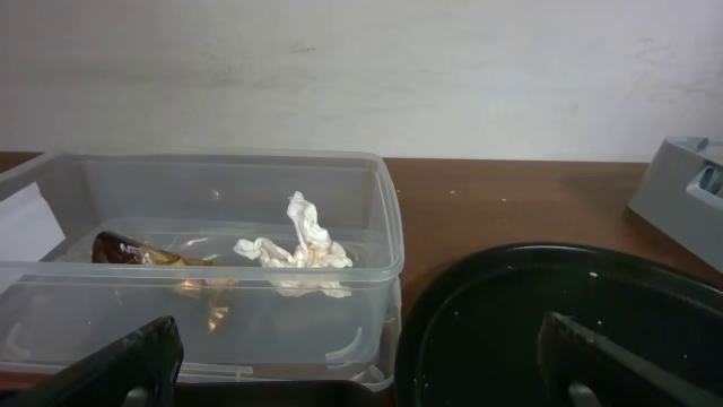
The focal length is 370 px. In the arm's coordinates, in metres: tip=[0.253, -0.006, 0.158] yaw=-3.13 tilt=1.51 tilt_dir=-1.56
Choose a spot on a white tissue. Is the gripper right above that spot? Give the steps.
White tissue: at (320, 253)
Spot straight below the gripper: below the picture
Error right in the picture ≈ -0.032 m
Error up in the picture ≈ 0.196 m
Picture right, in the arm's axes = (cos(yaw), sin(yaw)) = (cos(-3.13), sin(-3.13)) = (-1.000, -0.012)
Picture up, in the arm's axes = (-sin(yaw), cos(yaw)) = (0.012, -1.000)
Move = error right × picture right + error up × picture up = -0.032 × (-1.000, -0.012) + 0.196 × (0.012, -1.000) = (0.034, -0.196) m
Target = tip + move = (0.253, -0.006) + (0.034, -0.196) = (0.287, -0.202) m
Length of the move = √(0.034² + (-0.196)²) = 0.199 m
Lined up (within 0.02 m)? 0.199 ≥ 0.02, so no
